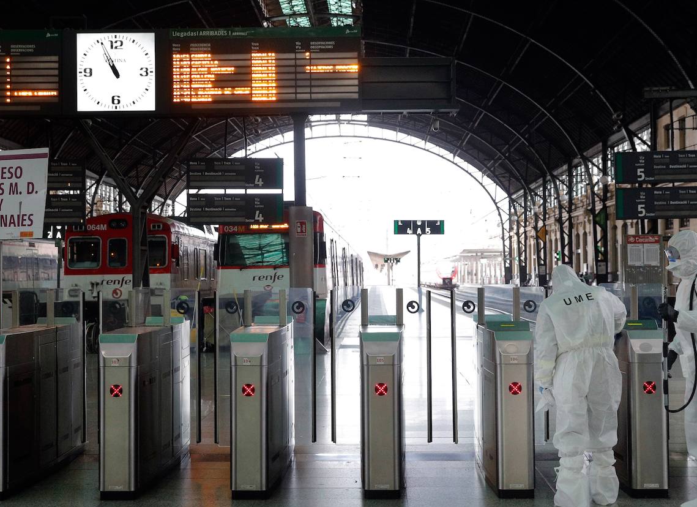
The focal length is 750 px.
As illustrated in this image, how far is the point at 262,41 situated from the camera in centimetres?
927

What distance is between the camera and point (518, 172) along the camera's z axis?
39.5 metres

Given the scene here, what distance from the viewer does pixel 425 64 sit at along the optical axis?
9241mm

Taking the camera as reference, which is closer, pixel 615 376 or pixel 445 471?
pixel 615 376

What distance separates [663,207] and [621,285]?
3639mm

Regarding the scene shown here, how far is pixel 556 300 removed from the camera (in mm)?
5226

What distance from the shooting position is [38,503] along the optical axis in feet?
18.0

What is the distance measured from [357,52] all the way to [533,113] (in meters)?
24.1

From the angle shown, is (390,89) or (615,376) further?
(390,89)

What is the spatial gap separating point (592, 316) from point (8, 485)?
4.43m

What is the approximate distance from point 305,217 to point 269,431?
6551 millimetres

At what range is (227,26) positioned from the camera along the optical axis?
88.9 ft

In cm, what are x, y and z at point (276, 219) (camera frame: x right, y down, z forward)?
(-147, -69, 1544)

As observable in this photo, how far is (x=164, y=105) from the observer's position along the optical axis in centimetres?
909

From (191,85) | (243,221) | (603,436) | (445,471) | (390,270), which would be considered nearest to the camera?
(603,436)

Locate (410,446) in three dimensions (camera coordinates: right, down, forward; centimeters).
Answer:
(58, 181, 704)

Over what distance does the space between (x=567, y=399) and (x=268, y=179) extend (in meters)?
10.5

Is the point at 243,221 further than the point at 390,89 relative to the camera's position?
Yes

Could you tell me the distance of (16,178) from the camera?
663cm

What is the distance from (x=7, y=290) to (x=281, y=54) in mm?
12175

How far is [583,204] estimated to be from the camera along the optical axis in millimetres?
35953

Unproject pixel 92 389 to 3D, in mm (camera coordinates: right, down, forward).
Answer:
(-3803, 2020, 11206)

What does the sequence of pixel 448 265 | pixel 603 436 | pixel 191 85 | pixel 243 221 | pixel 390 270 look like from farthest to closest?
pixel 390 270, pixel 448 265, pixel 243 221, pixel 191 85, pixel 603 436
